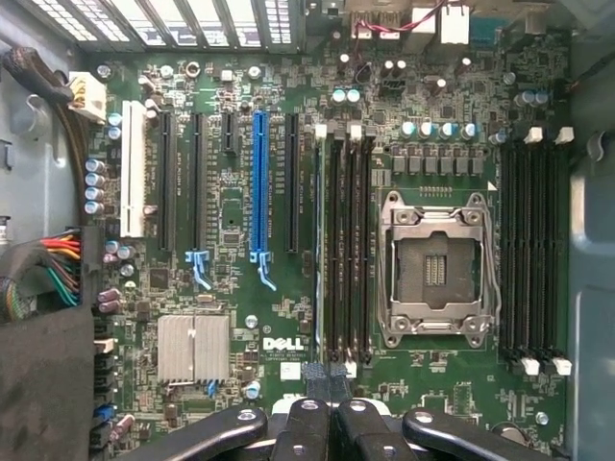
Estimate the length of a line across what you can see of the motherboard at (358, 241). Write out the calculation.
Real size ≈ 30.5 cm
Endpoints: (107, 243), (565, 241)
Apparent size = √((565 − 107)² + (243 − 241)²) = 458 px
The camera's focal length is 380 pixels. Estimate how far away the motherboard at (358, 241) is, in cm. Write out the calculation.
Depth = focal length × real size ÷ apparent size = 380 × 30.5 ÷ 458 = 25.3 cm
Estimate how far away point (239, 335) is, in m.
0.252
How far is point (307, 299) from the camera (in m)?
0.253
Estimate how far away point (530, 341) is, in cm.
25.0
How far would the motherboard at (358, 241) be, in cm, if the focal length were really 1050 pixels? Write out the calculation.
Depth = focal length × real size ÷ apparent size = 1050 × 30.5 ÷ 458 = 69.9 cm
